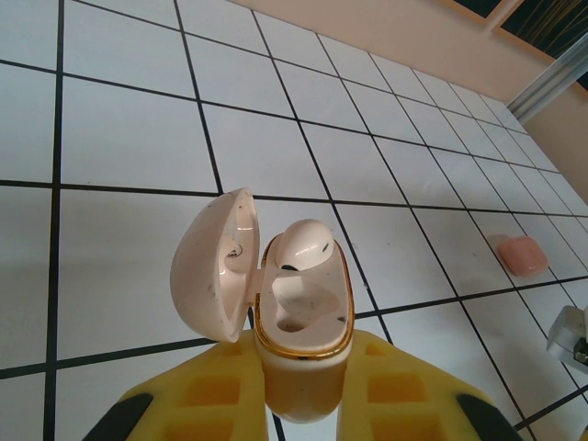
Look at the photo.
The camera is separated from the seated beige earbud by 95 millimeters.
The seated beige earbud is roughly 15 millimeters across.
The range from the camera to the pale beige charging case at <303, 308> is 86 millimeters.
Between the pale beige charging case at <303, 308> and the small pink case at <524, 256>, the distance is 381 millimeters.
